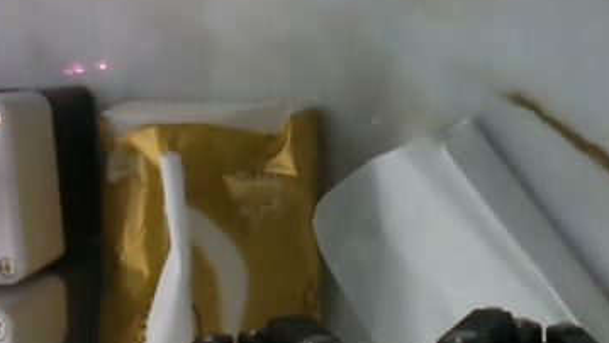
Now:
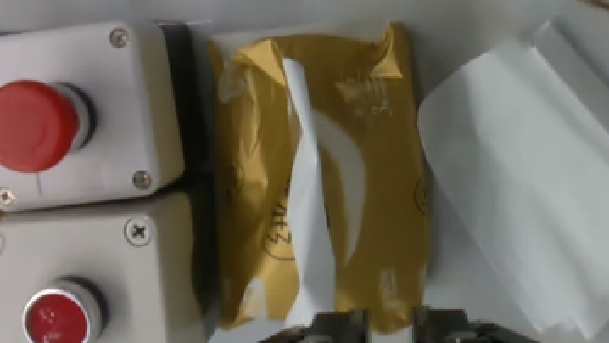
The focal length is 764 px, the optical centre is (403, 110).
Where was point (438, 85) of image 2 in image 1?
[344, 179]
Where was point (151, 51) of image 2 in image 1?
[29, 131]
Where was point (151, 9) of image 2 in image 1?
[53, 70]
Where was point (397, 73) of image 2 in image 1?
[292, 170]
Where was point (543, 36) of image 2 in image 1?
[459, 134]
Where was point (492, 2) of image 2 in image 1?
[411, 92]
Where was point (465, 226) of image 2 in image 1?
[368, 323]
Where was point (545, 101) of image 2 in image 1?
[455, 204]
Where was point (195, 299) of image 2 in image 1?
out of view
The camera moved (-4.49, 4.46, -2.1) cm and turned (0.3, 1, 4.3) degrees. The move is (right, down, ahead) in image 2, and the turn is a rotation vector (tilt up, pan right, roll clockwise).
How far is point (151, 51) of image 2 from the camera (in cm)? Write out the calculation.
In image 1: (29, 131)
Lens distortion: small
Without the rotation = (29, 131) rotated by (-0.3, -1, -4.3) degrees = (15, 164)
Parallax in x = 15 - 151 = -136 px
Pixels from centre = 15 - 403 = -388 px
Depth = (focal length × move right - pixels from centre × move ahead) / parallax = (764 × (-4.49) - (-388) × (-2.1)) / (-136) = (-3430.36 - 814.8) / (-136) = -4245.16 / (-136) = 31.2 cm
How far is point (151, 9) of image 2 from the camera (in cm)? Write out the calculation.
In image 1: (53, 70)
Lens distortion: small
Without the rotation = (53, 70) rotated by (-0.3, -1, -4.3) degrees = (35, 101)
Parallax in x = 35 - 151 = -116 px
Pixels from centre = 35 - 403 = -368 px
Depth = (focal length × move right - pixels from centre × move ahead) / parallax = (764 × (-4.49) - (-368) × (-2.1)) / (-116) = (-3430.36 - 772.8) / (-116) = -4203.16 / (-116) = 36.2 cm
